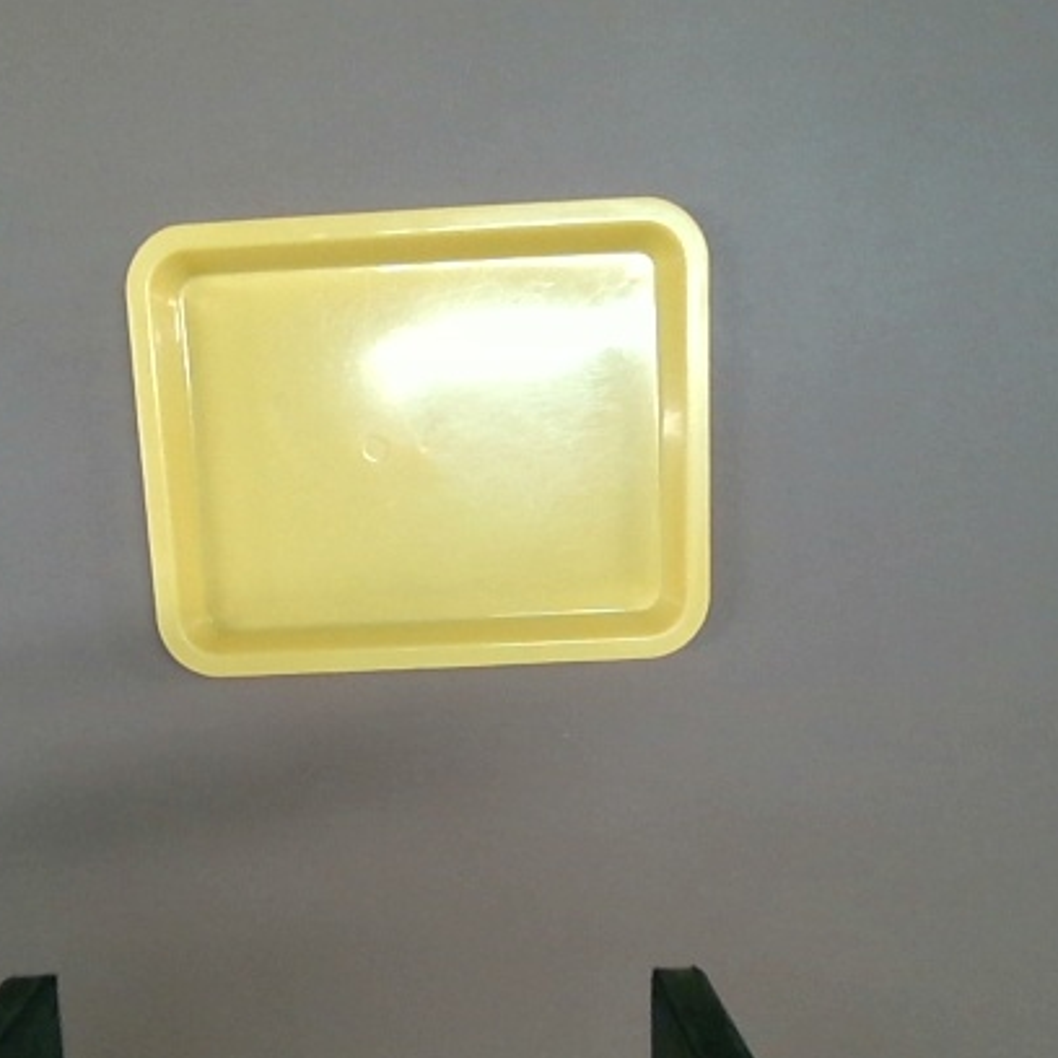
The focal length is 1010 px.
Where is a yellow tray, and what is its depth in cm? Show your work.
Position in the image: (426, 418)
Edges: (143, 452), (705, 424)
Size in the image = √((705 - 143)² + (452 - 424)²) = 563 px
True size ≈ 33.0 cm
Distance = focal length · true size / size in the image = 1010 · 33.0 / 563 = 59.2 cm
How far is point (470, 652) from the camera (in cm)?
60.9
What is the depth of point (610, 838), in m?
0.652
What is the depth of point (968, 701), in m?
0.628
